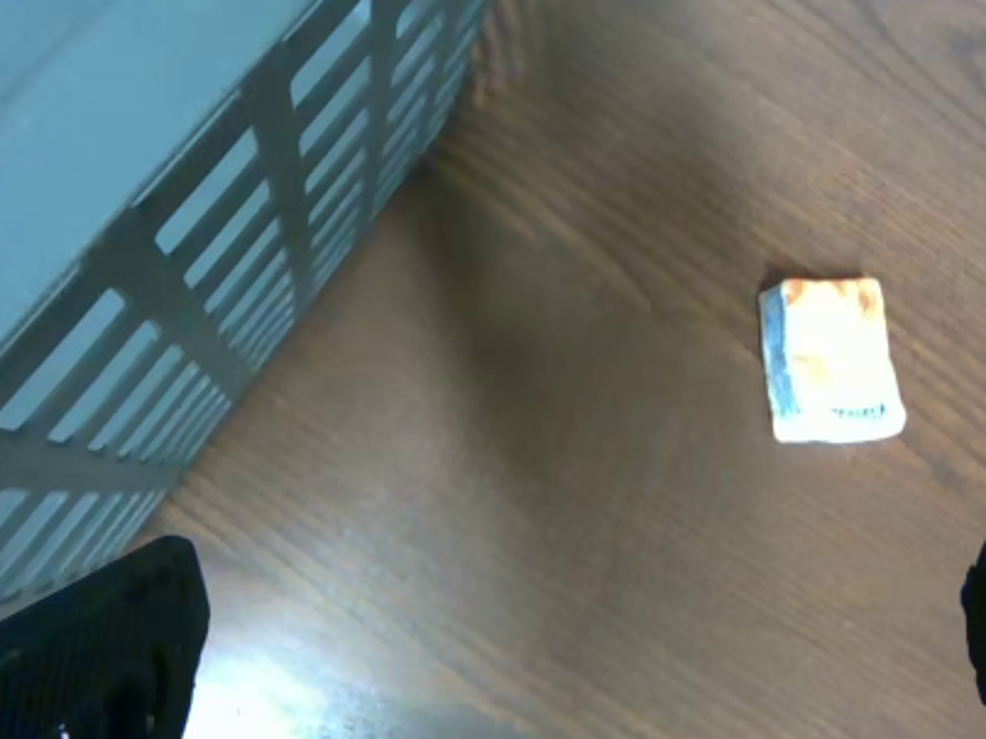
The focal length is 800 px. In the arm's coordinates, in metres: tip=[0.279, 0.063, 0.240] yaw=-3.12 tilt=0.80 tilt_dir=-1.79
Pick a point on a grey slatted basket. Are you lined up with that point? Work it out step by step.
Grey slatted basket: at (11, 497)
Where the gripper would land, going straight down: (430, 568)
Error right in the picture ~ -0.093 m
Error up in the picture ~ 0.013 m
Picture right, in the arm's axes = (cos(yaw), sin(yaw)) = (cos(-3.12), sin(-3.12)) = (-1.000, -0.022)
Picture up, in the arm's axes = (-sin(yaw), cos(yaw)) = (0.022, -1.000)
Move = error right * picture right + error up * picture up = -0.093 * (-1.000, -0.022) + 0.013 * (0.022, -1.000) = (0.093, -0.011) m
New position = tip + move = (0.279, 0.063) + (0.093, -0.011) = (0.372, 0.052) m
Length of the move = sqrt(0.093**2 + (-0.011)**2) = 0.094 m
Lined up (within 0.02 m)? 0.094 >= 0.02, so no
